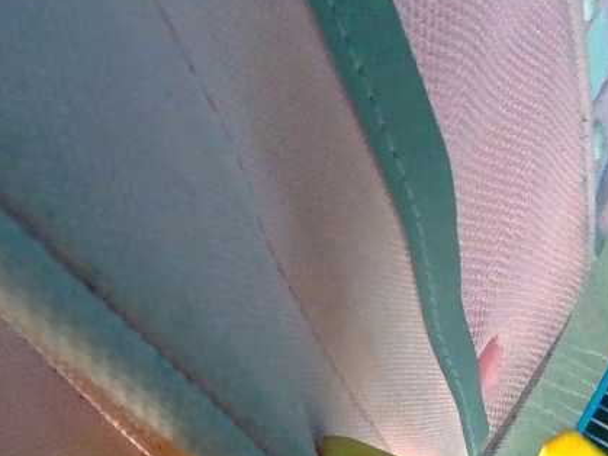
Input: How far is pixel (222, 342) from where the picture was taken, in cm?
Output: 6.3 cm.
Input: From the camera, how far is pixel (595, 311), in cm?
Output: I'd estimate 52.9 cm.
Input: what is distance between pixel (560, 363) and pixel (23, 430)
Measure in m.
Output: 0.531 m
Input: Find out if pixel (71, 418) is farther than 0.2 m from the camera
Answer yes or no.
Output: No
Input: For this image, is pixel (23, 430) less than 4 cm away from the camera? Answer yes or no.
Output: No
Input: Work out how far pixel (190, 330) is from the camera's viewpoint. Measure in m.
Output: Roughly 0.060 m from the viewpoint.
